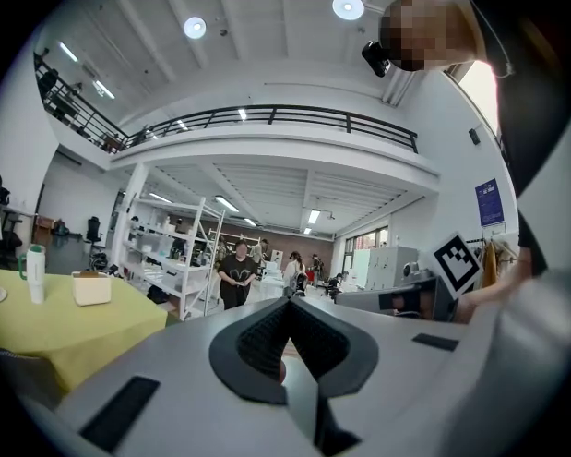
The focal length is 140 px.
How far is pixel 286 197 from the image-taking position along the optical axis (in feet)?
11.887

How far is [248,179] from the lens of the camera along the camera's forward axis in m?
3.013

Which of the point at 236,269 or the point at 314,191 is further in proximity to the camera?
the point at 314,191

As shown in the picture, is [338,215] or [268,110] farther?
[338,215]

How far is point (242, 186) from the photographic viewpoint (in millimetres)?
3372

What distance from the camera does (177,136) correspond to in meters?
1.833

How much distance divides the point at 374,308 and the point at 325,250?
6.818 metres

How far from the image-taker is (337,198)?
3.105 meters

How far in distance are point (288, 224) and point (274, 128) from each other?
16.922 feet

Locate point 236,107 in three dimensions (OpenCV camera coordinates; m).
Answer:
(-0.960, -2.378, 2.141)

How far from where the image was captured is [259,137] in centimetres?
171.8

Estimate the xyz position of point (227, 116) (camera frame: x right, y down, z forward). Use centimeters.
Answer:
(-116.8, -224.8, 223.6)

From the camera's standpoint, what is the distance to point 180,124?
234.5cm

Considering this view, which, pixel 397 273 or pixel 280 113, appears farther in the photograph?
pixel 280 113

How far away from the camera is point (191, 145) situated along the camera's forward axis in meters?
1.859

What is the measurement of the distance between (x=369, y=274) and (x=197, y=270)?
118.92 inches

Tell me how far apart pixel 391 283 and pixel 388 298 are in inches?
86.15
